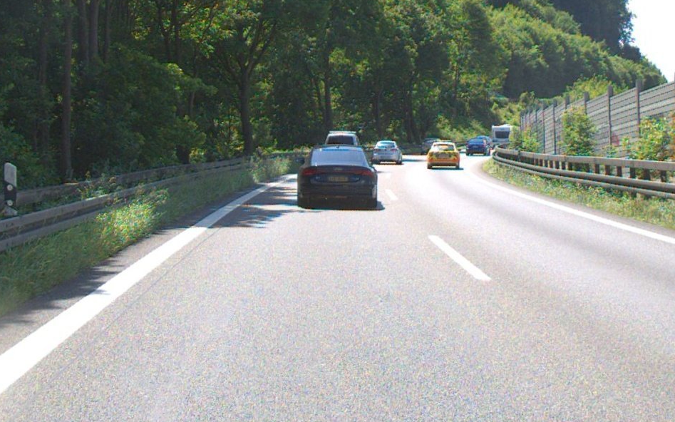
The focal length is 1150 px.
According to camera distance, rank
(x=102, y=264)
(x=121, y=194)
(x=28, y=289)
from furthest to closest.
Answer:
(x=121, y=194) → (x=102, y=264) → (x=28, y=289)

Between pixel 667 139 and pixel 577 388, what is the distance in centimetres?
2128

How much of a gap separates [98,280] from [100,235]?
2637mm

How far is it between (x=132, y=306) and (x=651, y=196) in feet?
61.9

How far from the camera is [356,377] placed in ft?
25.1

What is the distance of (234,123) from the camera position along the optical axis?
68.6 m

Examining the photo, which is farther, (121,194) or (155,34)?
(155,34)

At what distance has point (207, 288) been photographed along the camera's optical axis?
11881 mm

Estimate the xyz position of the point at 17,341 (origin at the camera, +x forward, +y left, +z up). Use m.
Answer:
(8.62, 2.38, -0.92)

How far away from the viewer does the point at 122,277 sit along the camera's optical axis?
41.8ft

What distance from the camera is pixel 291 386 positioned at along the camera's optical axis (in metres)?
7.35

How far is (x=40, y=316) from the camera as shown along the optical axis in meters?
9.96

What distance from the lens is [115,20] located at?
4276cm

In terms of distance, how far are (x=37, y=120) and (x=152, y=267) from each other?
1327 centimetres

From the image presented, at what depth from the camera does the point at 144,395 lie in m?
6.92

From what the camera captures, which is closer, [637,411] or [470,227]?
[637,411]

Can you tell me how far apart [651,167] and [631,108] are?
25.9ft

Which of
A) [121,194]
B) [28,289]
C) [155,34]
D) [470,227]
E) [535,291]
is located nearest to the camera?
[28,289]

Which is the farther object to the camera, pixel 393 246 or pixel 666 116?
pixel 666 116

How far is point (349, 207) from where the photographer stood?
26.5 metres

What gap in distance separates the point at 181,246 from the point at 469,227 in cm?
651

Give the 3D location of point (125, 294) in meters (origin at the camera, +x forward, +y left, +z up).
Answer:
(11.40, 2.10, -0.78)

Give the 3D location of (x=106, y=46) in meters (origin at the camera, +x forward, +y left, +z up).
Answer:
(40.54, 8.21, 5.57)
